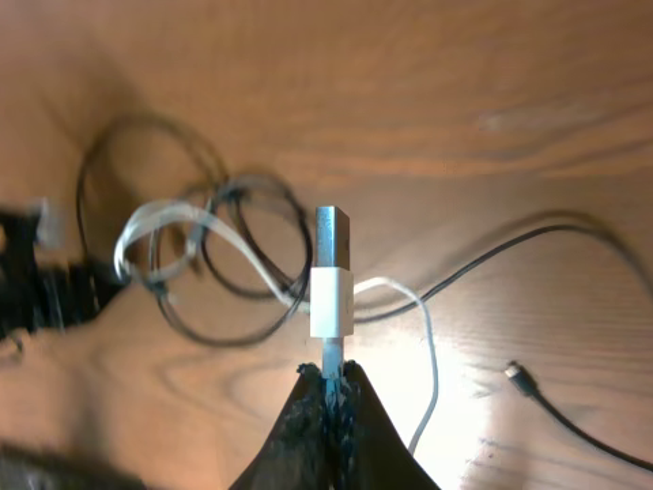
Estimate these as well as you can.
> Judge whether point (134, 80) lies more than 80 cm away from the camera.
No
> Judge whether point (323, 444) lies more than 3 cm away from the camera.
Yes
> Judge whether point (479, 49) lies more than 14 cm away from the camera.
Yes
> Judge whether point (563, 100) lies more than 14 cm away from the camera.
Yes
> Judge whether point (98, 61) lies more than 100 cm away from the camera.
No
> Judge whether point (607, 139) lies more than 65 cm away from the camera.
No
